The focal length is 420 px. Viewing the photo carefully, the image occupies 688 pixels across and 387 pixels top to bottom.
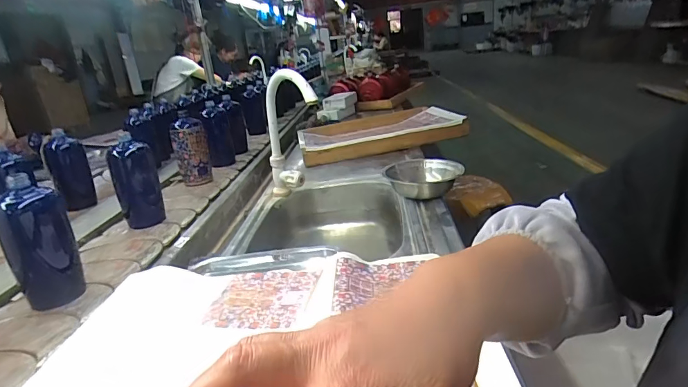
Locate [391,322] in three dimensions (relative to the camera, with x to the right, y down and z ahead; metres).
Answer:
(0.024, 0.065, 0.212)

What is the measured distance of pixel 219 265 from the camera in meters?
0.678

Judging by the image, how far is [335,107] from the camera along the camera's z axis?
196.9 centimetres

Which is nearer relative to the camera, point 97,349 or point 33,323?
point 97,349

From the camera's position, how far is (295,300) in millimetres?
571

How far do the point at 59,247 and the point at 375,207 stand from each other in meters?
0.665

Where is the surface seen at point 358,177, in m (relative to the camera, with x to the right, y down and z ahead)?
(0.036, -0.039, 1.064)

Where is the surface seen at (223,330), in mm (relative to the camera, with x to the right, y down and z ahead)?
(-152, 174, 532)

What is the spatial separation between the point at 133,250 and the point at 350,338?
2.265ft

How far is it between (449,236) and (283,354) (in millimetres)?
549

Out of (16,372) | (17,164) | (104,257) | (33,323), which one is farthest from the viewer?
(17,164)

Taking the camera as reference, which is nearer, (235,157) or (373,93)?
(235,157)

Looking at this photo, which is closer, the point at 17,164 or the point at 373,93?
the point at 17,164

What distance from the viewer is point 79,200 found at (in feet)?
3.481

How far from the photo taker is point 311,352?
195 millimetres

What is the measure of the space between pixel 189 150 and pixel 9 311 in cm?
56.8

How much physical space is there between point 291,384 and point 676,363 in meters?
0.201

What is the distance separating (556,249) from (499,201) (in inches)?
51.35

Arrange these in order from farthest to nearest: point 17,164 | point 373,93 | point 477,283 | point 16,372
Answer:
point 373,93
point 17,164
point 16,372
point 477,283

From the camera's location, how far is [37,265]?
2.005ft

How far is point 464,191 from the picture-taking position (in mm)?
1541

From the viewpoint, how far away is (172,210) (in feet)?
3.123

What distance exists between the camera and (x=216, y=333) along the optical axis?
529 mm
